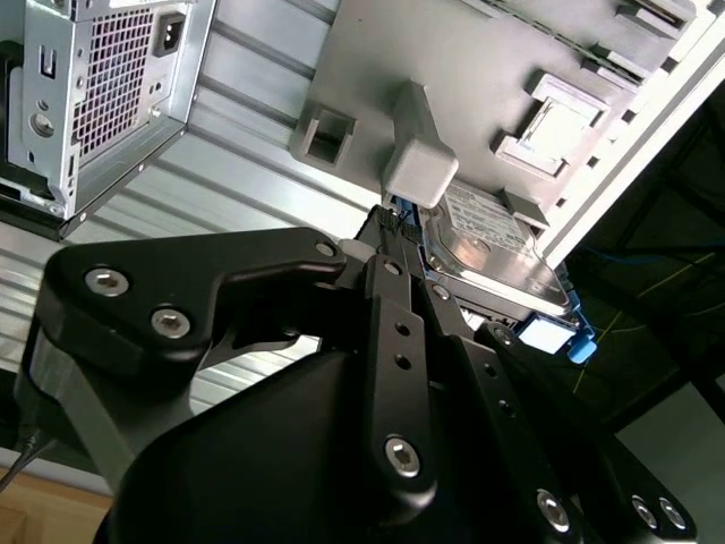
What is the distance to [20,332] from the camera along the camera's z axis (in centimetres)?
48.1

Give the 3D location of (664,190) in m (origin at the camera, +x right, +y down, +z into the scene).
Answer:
(0.809, -0.210, 1.181)

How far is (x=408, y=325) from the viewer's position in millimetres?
98

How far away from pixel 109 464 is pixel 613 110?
0.369 meters

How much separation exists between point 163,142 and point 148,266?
259mm

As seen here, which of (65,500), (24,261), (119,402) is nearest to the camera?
(119,402)

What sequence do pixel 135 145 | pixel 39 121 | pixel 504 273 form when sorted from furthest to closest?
pixel 135 145
pixel 504 273
pixel 39 121

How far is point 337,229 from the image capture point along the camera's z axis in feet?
1.301

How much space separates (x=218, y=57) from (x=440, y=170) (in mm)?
205

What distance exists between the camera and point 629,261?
51.86 inches

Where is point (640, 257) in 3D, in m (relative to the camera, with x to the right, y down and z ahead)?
(0.827, -0.036, 1.312)

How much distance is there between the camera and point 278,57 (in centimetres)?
31.8

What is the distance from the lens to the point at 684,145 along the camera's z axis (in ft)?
3.661

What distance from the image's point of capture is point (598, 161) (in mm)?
353

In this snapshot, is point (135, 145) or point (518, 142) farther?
point (518, 142)

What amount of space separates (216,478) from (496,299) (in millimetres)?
207

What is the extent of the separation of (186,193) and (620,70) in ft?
1.105

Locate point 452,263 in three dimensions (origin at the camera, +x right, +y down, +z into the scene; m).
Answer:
(0.049, -0.003, 0.238)

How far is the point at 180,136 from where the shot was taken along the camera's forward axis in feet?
1.100

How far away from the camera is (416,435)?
0.069 m

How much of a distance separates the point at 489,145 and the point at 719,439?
1577 mm

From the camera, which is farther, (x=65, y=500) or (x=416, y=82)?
(x=65, y=500)

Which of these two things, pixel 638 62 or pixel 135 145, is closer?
pixel 135 145
